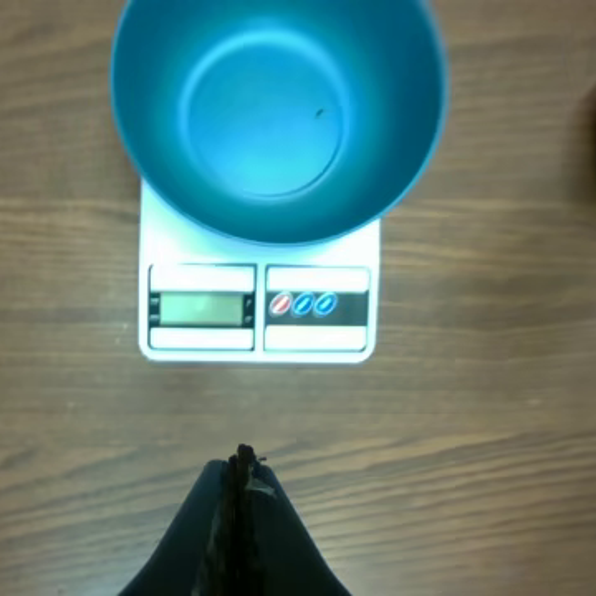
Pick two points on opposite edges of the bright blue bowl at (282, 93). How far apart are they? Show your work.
True size ≈ 16.3 cm
Edge pixels: (118, 121), (442, 121)
Size in the image = 442 − 118 = 324 px
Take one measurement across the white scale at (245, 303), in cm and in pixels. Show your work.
True size ≈ 15.3 cm
Edge pixels: (139, 272), (377, 279)
Size in the image = √((377 − 139)² + (279 − 272)²) = 238 px
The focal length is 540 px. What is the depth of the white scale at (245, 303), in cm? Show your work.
Distance from the camera = focal length × true size / size in the image = 540 × 15.3 / 238 = 34.7 cm
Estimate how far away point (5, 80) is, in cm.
35.6
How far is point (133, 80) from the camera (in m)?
0.275
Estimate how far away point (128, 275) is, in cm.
35.8
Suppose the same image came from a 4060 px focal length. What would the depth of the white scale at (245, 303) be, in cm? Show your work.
Distance from the camera = focal length × true size / size in the image = 4060 × 15.3 / 238 = 261.0 cm
